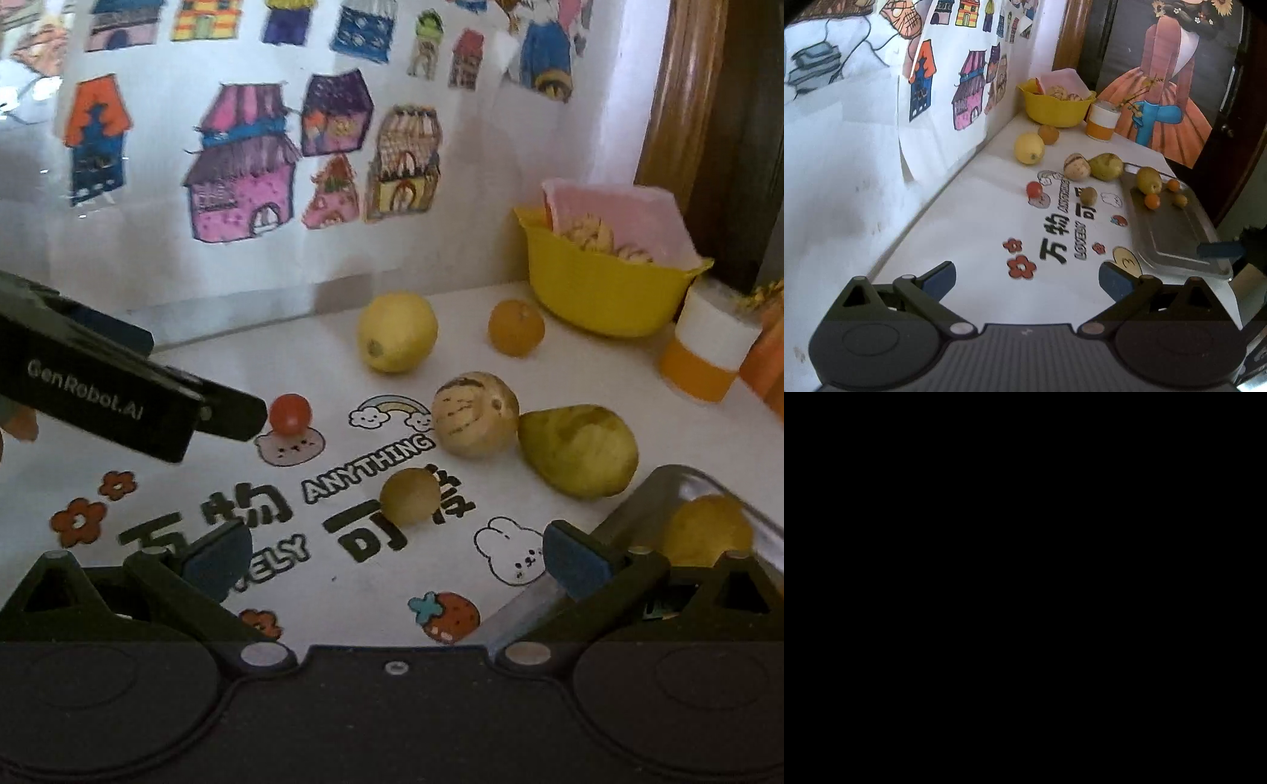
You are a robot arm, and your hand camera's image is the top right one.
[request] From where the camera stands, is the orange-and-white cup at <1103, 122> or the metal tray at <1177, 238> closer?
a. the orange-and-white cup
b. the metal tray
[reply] b
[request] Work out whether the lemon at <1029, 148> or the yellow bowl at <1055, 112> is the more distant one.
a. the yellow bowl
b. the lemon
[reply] a
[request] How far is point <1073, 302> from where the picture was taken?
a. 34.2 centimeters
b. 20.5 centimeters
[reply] b
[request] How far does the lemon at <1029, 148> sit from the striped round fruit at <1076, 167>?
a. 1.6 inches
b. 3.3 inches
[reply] b
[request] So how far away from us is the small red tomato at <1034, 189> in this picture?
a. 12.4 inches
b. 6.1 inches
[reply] a
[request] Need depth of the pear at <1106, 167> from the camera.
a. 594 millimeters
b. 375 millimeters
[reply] b
